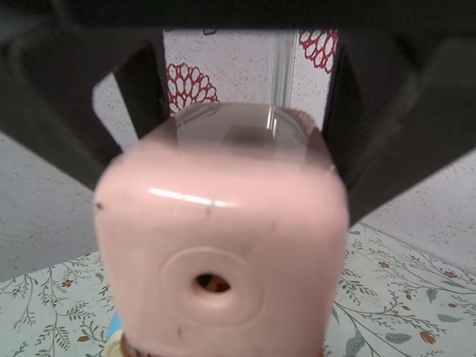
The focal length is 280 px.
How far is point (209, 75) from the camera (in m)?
0.53
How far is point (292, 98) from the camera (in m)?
0.63
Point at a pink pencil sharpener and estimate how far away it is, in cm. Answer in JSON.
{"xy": [223, 215], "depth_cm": 5.0}
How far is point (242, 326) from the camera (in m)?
0.06
